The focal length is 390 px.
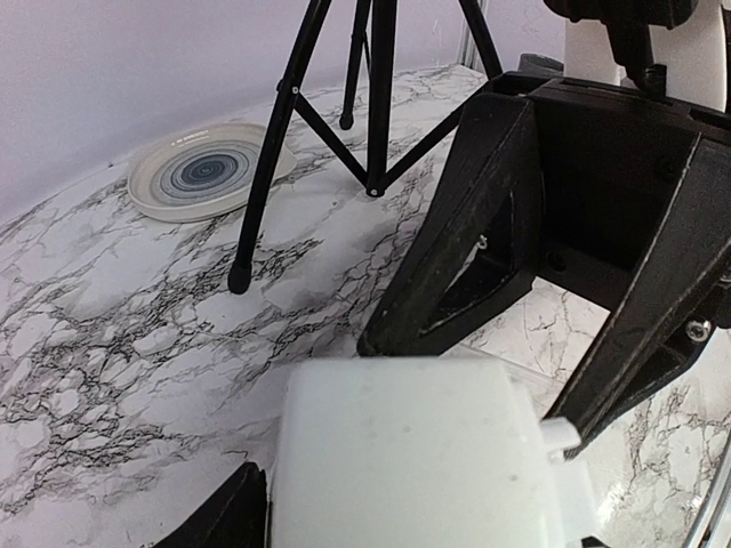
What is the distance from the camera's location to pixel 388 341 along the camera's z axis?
0.272 feet

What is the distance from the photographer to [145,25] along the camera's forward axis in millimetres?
369

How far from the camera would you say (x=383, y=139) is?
32.8 cm

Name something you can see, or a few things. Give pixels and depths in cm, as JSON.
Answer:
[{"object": "plate", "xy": [206, 177], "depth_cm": 39.0}]

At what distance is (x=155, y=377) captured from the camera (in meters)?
0.243

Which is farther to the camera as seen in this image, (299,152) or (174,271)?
(299,152)

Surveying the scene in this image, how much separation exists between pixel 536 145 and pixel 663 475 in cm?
25.9

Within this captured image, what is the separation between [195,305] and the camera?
288mm

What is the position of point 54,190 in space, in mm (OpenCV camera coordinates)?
(-449, -130, 405)

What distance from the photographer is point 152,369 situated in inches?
9.75

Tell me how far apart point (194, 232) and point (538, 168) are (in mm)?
327

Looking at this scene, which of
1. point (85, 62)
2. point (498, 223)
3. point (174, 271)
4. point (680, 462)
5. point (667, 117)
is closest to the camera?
point (667, 117)

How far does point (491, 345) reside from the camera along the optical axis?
274 mm

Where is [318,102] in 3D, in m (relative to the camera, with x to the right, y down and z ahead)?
(-0.085, -0.282, 0.557)

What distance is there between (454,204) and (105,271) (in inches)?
13.89

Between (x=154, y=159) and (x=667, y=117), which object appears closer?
(x=667, y=117)

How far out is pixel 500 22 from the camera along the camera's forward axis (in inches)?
26.31

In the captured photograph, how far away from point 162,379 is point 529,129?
0.880ft
